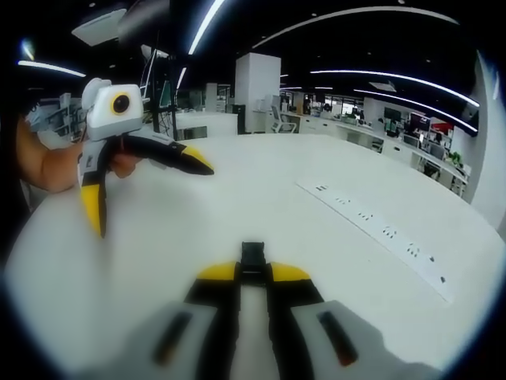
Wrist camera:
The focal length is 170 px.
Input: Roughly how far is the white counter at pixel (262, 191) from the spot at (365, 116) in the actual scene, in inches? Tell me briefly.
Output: Approximately 227 inches.
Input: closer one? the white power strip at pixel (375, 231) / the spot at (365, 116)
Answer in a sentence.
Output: I'd say the white power strip at pixel (375, 231).
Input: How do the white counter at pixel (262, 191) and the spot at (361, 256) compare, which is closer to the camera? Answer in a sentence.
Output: The closer one is the spot at (361, 256).
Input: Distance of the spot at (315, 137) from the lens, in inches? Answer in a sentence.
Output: The depth is 27 inches.
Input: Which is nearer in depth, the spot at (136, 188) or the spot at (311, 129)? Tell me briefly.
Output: Closer: the spot at (136, 188)
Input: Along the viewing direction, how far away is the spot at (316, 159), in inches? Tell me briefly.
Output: Maybe 15 inches.
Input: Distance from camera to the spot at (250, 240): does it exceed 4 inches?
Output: Yes
